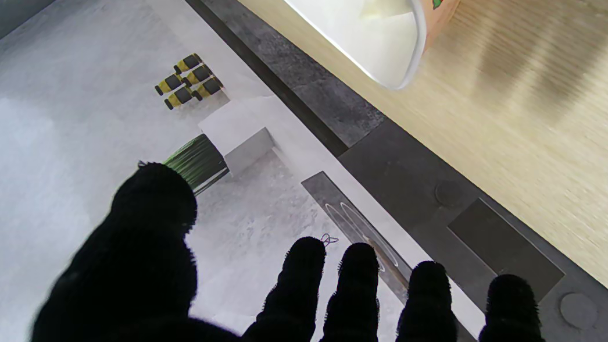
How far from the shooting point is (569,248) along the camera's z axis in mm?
337

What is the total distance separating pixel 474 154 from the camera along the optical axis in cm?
34.9

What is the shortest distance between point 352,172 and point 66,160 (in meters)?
0.496

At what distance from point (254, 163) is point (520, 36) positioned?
1.237 ft

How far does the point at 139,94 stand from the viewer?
585 millimetres

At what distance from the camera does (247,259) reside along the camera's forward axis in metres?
0.443

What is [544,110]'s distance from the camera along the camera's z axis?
0.207 meters

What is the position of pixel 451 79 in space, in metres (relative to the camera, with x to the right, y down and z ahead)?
(0.125, -0.077, 0.268)

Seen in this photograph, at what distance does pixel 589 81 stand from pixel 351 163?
31.1 centimetres

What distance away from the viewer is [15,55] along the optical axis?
0.708m

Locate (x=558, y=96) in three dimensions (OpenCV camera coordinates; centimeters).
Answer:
(15.5, -4.5, 18.9)

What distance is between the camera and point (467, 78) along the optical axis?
0.820 feet

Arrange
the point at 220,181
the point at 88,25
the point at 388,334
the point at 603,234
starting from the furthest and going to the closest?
the point at 88,25
the point at 220,181
the point at 388,334
the point at 603,234

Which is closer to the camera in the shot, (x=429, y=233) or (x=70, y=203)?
(x=429, y=233)

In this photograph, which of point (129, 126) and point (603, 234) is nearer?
point (603, 234)

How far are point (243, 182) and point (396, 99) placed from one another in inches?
9.81

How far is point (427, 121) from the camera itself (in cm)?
37.4

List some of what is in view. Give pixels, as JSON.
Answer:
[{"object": "container", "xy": [400, 46]}]
